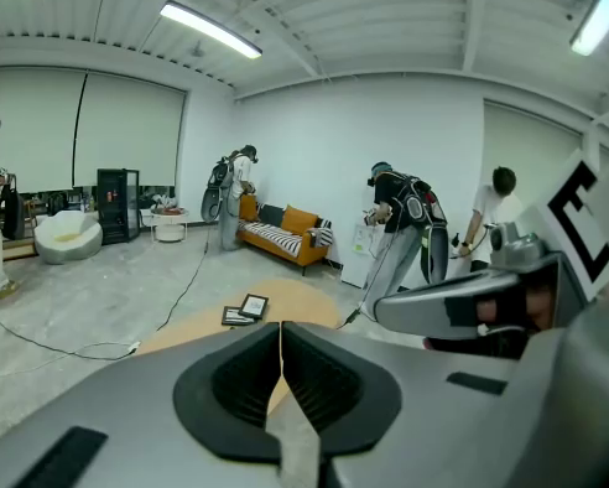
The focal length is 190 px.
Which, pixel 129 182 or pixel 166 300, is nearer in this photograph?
pixel 166 300

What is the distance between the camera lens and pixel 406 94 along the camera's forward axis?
169.1 centimetres

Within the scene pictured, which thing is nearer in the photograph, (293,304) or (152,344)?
(152,344)

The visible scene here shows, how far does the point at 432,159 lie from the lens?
174.1 cm

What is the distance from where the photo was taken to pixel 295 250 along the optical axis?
81.90 inches

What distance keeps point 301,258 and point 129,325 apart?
1.68m

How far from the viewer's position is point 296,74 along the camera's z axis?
2115mm

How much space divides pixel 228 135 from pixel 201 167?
84.6 cm

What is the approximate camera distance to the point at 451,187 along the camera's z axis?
1705 millimetres

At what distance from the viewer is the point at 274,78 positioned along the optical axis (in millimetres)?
2302

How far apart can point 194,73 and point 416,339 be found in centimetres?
458.4

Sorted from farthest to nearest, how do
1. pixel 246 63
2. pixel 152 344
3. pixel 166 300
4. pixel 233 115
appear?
pixel 233 115 → pixel 246 63 → pixel 166 300 → pixel 152 344

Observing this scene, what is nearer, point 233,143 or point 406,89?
point 406,89

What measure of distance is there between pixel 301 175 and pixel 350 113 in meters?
1.06

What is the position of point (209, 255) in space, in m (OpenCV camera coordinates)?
(-1.188, 0.157, 2.164)

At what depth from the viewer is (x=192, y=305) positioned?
4.214 ft

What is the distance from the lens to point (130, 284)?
4.027 ft

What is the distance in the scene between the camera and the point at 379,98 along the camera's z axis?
1.84 meters

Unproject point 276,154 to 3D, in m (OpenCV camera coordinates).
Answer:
(-0.414, -1.409, 2.711)

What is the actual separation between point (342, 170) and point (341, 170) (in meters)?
0.02

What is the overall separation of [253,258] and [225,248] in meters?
0.41

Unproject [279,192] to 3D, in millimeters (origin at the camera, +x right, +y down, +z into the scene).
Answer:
(-387, -804, 2820)

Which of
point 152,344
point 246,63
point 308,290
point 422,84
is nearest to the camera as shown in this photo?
point 152,344
